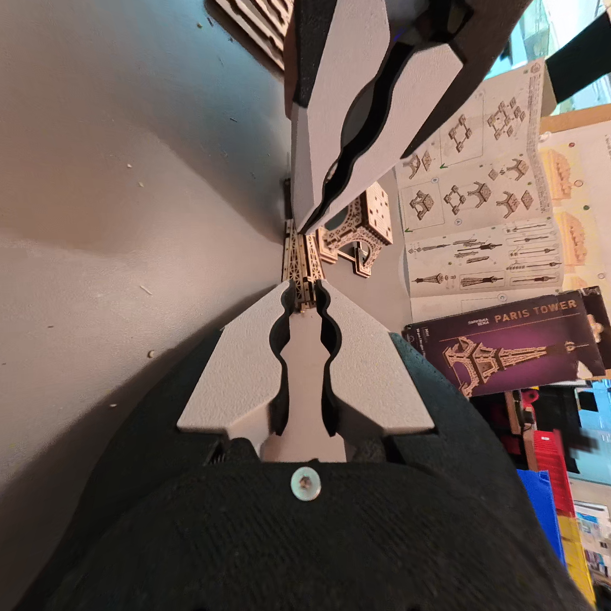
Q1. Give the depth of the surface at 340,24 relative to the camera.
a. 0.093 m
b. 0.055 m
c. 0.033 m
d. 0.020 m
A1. a

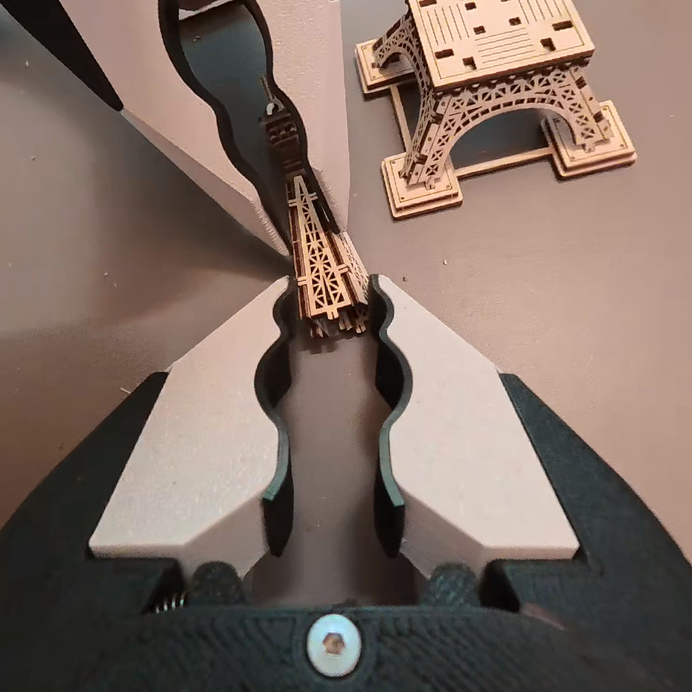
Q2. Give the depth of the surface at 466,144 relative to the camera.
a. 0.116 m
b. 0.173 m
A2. b

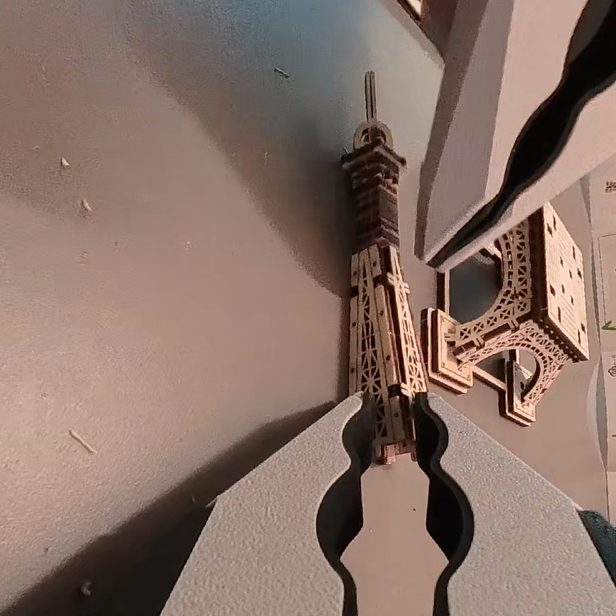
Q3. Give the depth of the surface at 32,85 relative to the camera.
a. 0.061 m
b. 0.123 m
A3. b

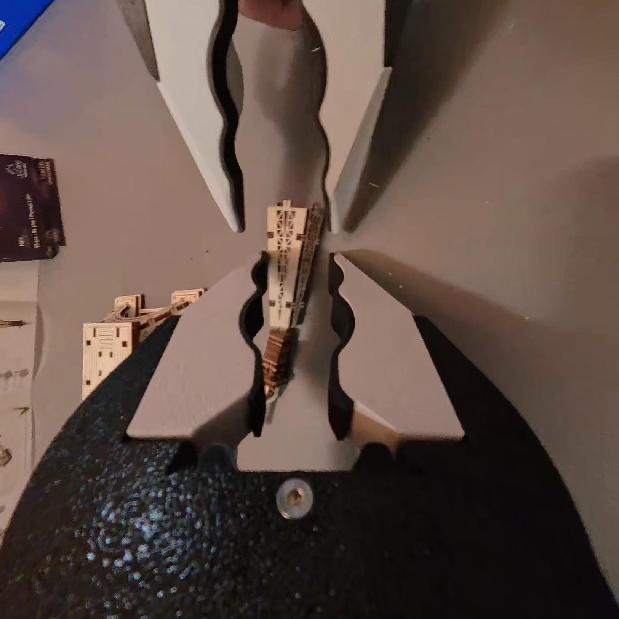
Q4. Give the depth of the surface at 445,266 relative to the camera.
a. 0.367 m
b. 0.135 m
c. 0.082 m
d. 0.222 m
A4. b

